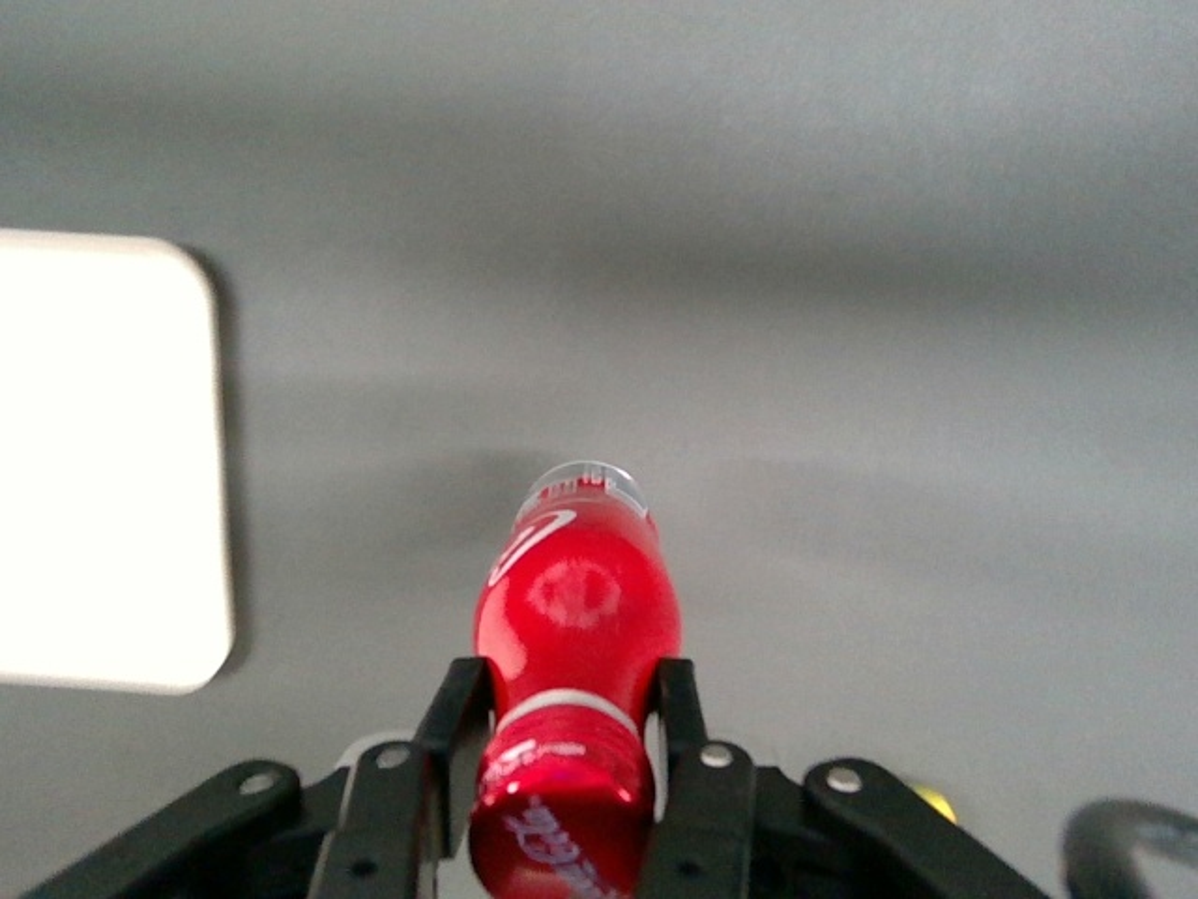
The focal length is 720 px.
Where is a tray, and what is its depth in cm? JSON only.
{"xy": [113, 471], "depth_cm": 42.8}
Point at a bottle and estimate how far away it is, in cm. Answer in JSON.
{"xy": [571, 647], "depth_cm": 13.0}
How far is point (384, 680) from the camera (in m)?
0.452
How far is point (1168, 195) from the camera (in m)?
0.379
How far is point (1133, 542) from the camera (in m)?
0.420
